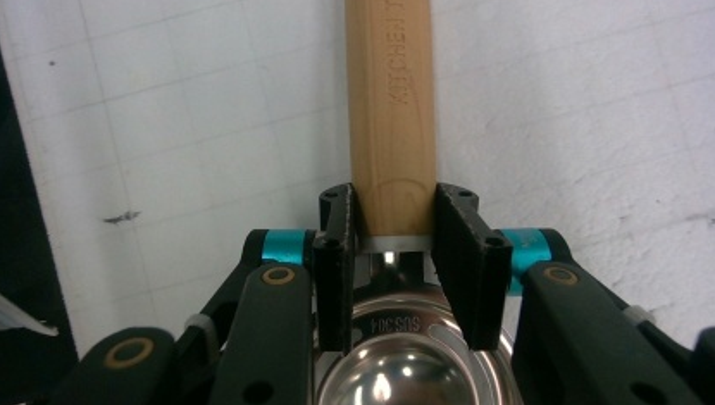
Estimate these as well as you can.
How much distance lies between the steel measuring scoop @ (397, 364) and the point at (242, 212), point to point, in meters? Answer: 0.061 m
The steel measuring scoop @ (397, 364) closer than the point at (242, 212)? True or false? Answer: true
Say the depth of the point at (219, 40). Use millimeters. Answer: 112 mm
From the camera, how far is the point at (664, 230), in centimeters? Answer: 11.1 cm
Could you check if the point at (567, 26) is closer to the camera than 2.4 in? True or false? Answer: false
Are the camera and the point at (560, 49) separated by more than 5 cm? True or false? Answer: true
